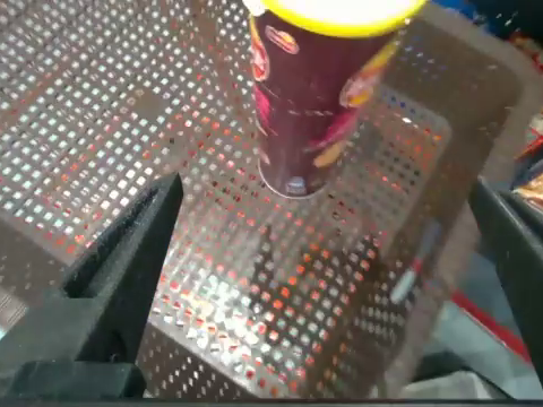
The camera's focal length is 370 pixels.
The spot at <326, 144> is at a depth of 0.23m.
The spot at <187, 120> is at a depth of 0.36m.
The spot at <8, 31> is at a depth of 0.38m.
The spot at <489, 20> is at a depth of 0.65m.
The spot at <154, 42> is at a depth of 0.38m.
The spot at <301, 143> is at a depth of 0.22m.
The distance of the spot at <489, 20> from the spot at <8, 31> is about 0.72m.
